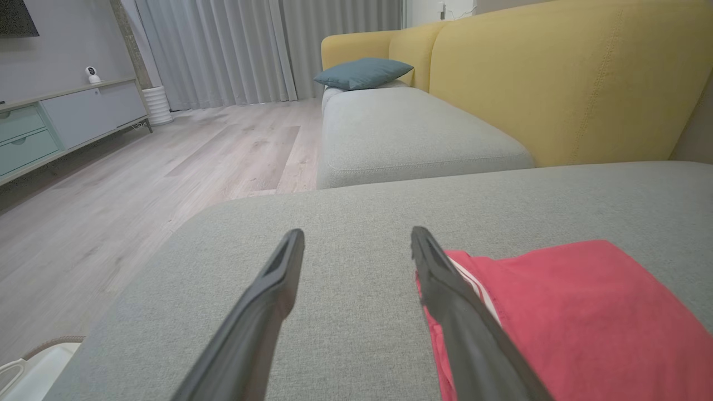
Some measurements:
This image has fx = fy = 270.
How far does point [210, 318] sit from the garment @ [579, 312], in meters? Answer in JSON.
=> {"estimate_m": 0.327}
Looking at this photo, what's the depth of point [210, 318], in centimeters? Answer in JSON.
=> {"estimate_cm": 26.9}
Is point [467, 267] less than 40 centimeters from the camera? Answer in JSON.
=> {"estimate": true}
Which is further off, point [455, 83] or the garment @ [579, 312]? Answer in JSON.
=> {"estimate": "point [455, 83]"}
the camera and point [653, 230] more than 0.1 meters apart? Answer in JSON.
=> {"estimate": true}
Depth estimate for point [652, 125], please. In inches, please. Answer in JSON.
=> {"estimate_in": 22.9}
